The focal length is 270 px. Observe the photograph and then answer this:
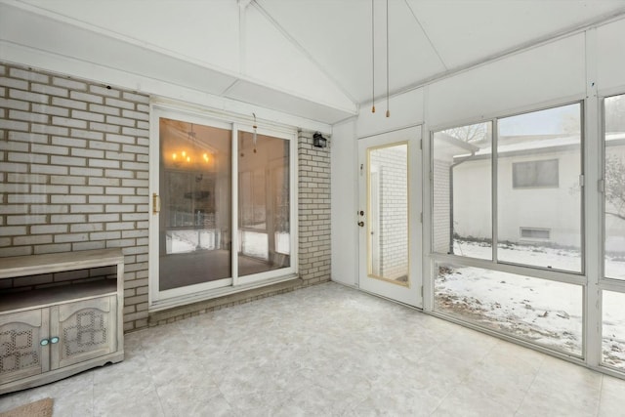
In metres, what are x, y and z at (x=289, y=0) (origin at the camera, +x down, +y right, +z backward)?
(-2.14, -0.24, -2.81)

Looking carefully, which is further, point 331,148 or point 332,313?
point 331,148

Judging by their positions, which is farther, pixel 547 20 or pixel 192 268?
pixel 192 268

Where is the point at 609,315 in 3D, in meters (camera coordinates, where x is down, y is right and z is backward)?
(0.88, 2.44, -2.24)

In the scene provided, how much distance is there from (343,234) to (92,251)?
10.4 feet

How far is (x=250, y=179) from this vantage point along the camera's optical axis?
3877 mm

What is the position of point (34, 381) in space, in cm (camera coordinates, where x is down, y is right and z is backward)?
(125, -202, -198)

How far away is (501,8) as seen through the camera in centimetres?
236

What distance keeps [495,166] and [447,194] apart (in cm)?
56

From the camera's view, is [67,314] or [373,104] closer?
[67,314]

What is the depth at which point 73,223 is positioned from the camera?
2.56 m

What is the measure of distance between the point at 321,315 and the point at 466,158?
244 cm

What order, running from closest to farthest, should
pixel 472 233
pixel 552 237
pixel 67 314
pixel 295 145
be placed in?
pixel 67 314
pixel 552 237
pixel 472 233
pixel 295 145

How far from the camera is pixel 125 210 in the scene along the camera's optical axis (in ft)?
9.21

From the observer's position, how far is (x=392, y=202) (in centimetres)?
381

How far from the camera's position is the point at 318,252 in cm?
450

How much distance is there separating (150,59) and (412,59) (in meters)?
2.71

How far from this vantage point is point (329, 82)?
3.75 m

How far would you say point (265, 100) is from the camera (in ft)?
11.6

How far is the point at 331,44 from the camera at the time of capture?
127 inches

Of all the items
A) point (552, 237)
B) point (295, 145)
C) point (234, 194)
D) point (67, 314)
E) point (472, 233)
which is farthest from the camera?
point (295, 145)

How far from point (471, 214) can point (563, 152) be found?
0.94 meters

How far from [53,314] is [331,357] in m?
2.19
